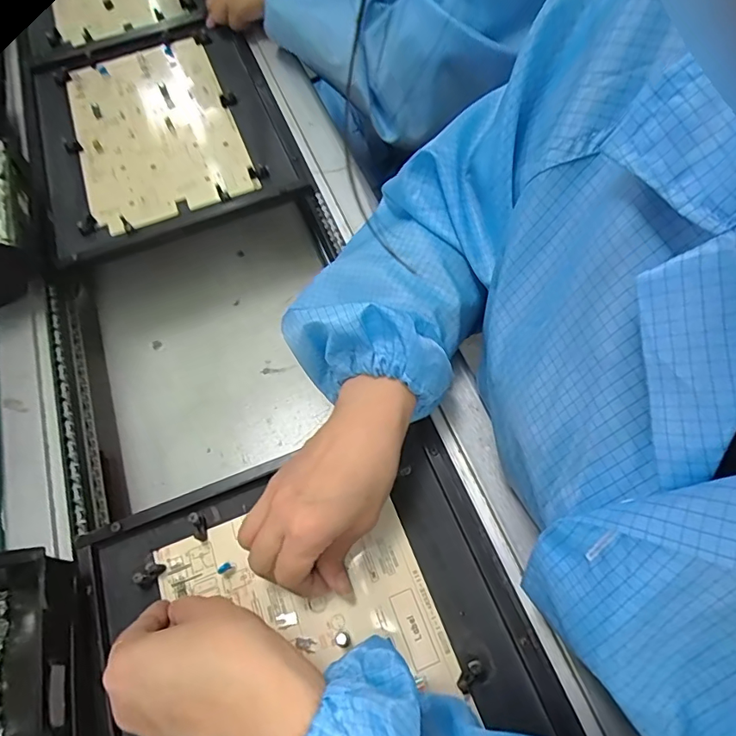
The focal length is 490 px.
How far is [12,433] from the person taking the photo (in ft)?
1.247

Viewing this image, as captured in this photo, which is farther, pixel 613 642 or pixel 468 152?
pixel 468 152

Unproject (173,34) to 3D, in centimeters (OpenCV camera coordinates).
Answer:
(-23.9, -41.0, 59.6)

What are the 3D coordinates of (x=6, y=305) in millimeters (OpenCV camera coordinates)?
(-321, -55, 431)

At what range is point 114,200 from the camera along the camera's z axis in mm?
527

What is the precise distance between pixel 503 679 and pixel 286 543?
165 millimetres

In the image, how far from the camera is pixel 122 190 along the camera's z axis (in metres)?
0.512

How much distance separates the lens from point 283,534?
29.6cm

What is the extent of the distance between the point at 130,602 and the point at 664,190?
0.390 m

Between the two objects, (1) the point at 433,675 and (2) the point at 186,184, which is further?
(2) the point at 186,184

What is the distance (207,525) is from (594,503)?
0.268 metres

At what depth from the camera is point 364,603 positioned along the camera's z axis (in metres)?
0.330

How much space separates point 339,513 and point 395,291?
15.6 centimetres

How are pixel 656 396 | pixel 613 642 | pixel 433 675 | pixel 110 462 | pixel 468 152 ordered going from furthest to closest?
1. pixel 110 462
2. pixel 468 152
3. pixel 433 675
4. pixel 613 642
5. pixel 656 396

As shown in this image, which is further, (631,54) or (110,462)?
(110,462)

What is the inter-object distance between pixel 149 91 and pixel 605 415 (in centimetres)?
59.7

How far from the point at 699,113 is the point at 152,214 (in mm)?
460

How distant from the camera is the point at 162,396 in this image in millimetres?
518

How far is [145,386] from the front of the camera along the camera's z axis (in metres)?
0.525

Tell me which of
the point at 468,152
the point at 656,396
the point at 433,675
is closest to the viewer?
the point at 656,396

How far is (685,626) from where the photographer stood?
0.620 ft

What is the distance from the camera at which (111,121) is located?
21.67 inches

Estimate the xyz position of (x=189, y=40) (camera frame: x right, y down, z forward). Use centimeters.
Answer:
(-22.3, -40.7, 60.5)
